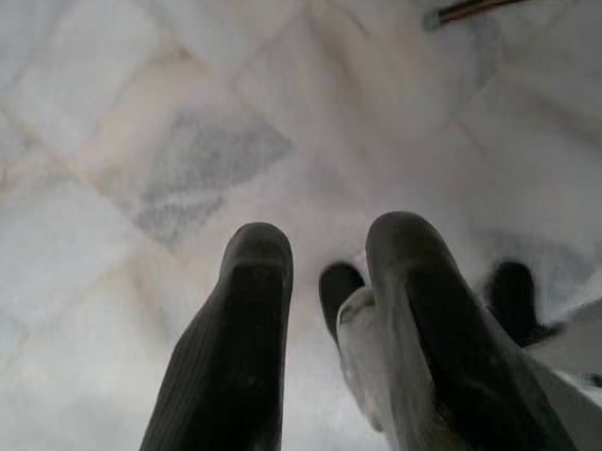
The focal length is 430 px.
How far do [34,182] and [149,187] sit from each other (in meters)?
0.178

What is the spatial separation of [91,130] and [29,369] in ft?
1.229

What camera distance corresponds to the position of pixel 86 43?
26.07 inches

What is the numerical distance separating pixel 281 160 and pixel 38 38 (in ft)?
1.411

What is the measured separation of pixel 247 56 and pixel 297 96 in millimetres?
101

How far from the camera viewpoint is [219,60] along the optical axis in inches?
25.95

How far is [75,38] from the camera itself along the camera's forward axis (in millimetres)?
663

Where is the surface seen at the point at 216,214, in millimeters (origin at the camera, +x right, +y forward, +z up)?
(-128, 647, 16)

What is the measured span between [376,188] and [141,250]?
1.206 ft

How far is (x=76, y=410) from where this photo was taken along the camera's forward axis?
64.4 centimetres

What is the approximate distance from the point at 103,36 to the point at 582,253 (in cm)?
81.6

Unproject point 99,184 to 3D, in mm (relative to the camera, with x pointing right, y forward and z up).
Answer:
(-307, 648, 63)

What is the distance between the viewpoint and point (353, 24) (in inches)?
26.14

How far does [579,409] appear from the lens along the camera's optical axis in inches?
4.90

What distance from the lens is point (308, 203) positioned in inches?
25.47

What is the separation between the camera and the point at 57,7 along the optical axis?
2.179ft

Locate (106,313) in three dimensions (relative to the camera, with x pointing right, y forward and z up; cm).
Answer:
(-29.4, 64.6, -13.4)

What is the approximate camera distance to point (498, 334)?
0.286 feet
